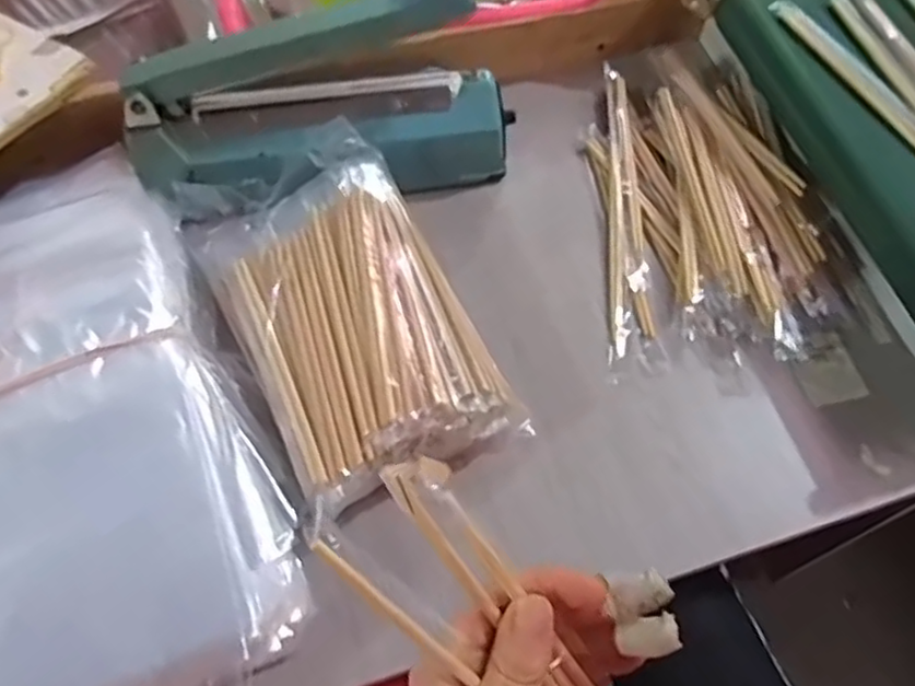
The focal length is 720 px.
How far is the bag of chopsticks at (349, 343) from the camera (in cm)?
53.4
